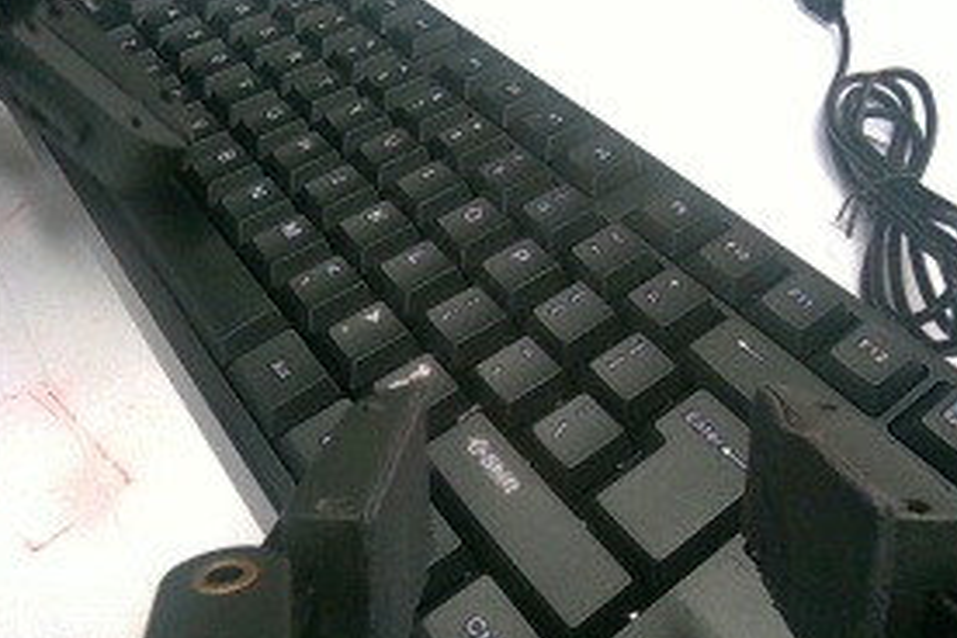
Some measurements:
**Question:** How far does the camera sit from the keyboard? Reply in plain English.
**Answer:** Roughly 182 mm.

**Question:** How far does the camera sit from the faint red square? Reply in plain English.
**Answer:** Roughly 169 mm.

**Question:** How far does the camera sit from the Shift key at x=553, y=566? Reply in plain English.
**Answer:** Roughly 131 mm.

